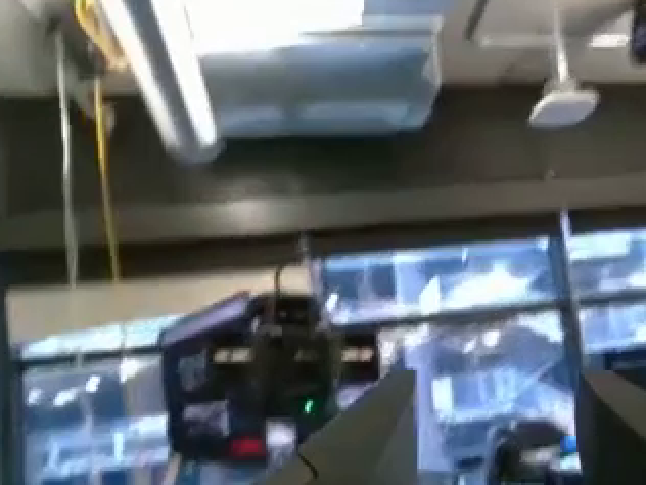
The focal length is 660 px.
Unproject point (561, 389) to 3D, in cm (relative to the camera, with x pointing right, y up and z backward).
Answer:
(151.8, -93.9, -401.0)

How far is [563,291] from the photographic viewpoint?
418.0 centimetres

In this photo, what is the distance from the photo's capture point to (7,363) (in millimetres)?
3729

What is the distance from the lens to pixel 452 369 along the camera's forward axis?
13.168ft

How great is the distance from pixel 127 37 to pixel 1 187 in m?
2.082

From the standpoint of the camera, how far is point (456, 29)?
383.2 centimetres

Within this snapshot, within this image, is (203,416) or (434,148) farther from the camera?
(434,148)

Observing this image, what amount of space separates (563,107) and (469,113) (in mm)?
1495

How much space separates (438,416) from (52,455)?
6.859 ft

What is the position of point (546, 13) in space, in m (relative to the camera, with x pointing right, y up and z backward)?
(1.267, 1.299, -3.660)

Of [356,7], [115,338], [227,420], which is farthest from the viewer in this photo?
[115,338]

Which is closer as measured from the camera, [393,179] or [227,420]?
[227,420]

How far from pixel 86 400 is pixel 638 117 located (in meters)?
3.913

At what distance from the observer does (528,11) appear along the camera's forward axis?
3.659 metres

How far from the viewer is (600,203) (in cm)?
424.3

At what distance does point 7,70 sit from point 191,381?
117.42 inches

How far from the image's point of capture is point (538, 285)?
4.186 meters

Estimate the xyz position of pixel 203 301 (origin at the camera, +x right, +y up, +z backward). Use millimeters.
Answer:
(-649, -338, -3892)

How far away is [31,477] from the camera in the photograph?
3579 millimetres

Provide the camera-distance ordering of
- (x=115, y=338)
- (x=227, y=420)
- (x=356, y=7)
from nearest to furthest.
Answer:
1. (x=227, y=420)
2. (x=356, y=7)
3. (x=115, y=338)

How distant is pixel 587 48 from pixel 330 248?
2053 millimetres

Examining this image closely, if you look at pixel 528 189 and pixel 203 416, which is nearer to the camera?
pixel 203 416

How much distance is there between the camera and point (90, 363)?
3747mm
